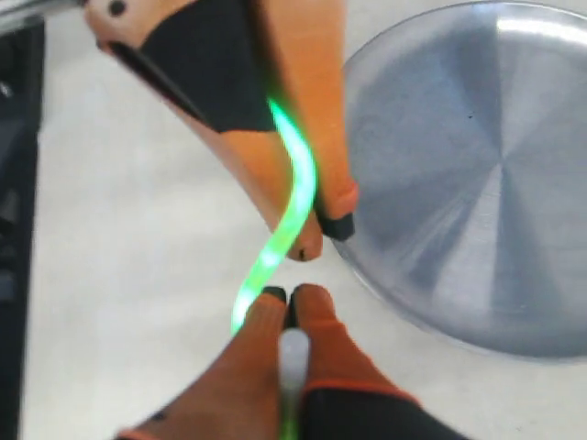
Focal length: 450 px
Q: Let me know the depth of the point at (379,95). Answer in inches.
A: 12.3 in
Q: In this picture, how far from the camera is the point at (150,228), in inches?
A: 11.9 in
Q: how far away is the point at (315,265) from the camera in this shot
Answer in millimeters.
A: 281 mm
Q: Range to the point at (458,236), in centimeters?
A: 27.2 cm
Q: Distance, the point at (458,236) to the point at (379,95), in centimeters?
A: 10.9 cm
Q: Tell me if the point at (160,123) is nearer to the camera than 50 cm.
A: yep
